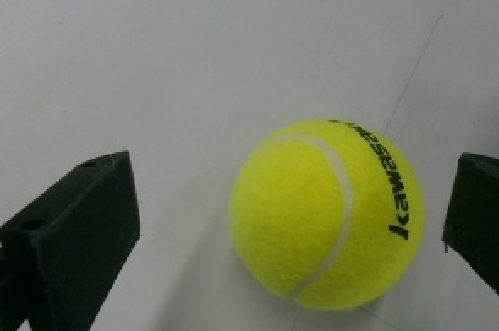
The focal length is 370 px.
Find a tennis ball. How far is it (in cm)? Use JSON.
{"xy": [327, 203], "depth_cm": 10.5}
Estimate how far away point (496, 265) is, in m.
0.080
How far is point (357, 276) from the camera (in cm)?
10.9
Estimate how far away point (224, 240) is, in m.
0.162
